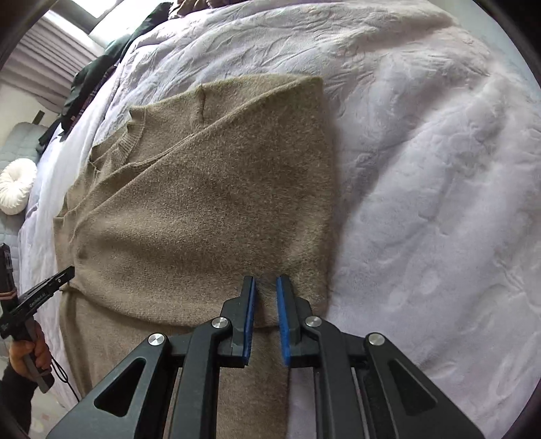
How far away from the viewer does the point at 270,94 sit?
About 11.1 centimeters.
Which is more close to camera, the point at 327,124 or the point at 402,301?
The nearer one is the point at 402,301.
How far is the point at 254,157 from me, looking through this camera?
Roughly 11.5 centimeters from the viewpoint.
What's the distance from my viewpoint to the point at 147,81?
Roughly 19.5 centimeters.
